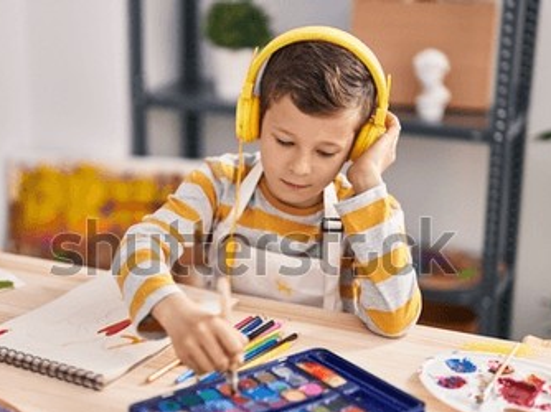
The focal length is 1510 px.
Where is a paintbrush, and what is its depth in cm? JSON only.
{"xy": [228, 318], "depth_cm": 146.5}
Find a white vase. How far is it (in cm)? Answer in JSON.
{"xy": [230, 71], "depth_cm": 280.3}
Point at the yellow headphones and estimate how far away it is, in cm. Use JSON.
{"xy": [327, 37], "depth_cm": 163.4}
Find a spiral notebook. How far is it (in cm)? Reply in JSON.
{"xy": [73, 338], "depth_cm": 161.1}
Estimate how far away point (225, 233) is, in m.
1.832
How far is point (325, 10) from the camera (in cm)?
279.1
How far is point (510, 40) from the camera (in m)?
2.485
